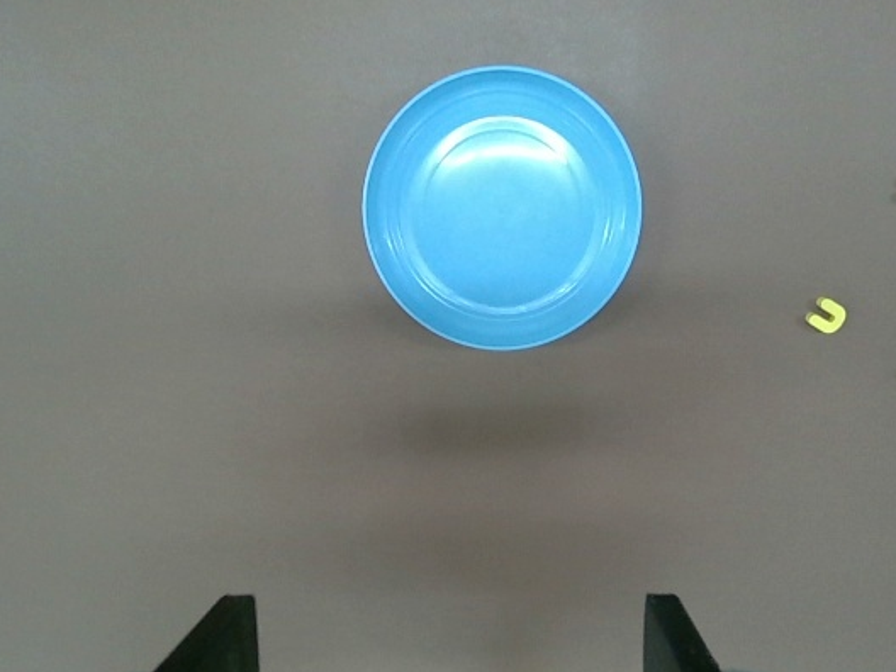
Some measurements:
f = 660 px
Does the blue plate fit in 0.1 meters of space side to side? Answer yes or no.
No
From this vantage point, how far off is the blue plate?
0.481 meters
